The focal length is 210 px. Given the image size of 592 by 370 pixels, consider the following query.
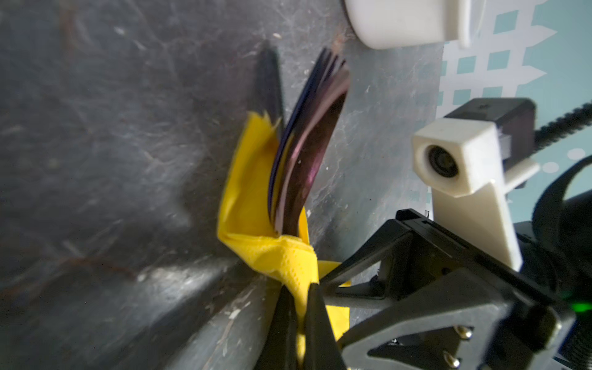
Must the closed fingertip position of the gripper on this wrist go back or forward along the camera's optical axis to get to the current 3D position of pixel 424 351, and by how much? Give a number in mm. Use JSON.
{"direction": "forward", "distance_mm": 29}

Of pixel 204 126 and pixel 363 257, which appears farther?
pixel 363 257

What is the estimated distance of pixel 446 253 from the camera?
0.419 ft

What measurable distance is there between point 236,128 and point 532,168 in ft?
0.48

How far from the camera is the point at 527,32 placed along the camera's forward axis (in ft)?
1.23

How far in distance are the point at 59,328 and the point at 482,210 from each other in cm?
17.6

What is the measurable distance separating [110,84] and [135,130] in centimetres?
1.2

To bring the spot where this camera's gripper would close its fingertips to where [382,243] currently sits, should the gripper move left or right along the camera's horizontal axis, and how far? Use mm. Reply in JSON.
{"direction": "right", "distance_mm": 59}

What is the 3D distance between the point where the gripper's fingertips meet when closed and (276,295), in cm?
3.2

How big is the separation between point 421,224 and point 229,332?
14.4cm

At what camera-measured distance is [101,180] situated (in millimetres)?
57

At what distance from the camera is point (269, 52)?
0.09 metres

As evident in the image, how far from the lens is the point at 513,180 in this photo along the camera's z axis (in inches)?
4.08

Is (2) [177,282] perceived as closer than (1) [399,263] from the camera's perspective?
Yes

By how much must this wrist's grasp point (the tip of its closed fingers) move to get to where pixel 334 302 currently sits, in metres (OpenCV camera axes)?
(0.024, 0.028, 0.047)

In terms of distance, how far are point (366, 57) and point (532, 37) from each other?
449 mm

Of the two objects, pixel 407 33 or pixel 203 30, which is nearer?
pixel 203 30

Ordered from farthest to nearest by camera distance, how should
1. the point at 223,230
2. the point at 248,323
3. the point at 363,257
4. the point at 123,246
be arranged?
the point at 363,257 > the point at 248,323 > the point at 223,230 > the point at 123,246

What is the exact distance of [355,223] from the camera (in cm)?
19.6

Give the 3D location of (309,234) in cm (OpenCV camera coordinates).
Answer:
(0.6, 3.4, 13.8)

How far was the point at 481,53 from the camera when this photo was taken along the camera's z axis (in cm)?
42.2

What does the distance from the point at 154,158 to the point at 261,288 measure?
3.14 inches

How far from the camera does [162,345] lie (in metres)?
0.07

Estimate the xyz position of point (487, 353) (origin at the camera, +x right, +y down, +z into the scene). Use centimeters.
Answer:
(10.1, 8.8, 11.1)

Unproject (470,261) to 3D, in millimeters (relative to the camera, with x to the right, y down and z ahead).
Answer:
(101, 46, 123)

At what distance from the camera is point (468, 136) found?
95mm

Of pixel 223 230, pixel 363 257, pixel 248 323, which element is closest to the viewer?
pixel 223 230
